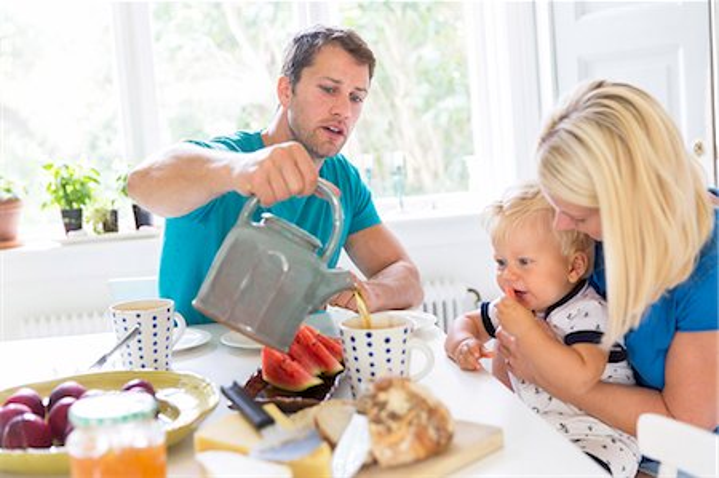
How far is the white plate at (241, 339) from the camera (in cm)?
154.1
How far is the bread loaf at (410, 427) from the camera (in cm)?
91.6
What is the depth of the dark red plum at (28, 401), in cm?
104.4
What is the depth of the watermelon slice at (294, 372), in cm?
121.2
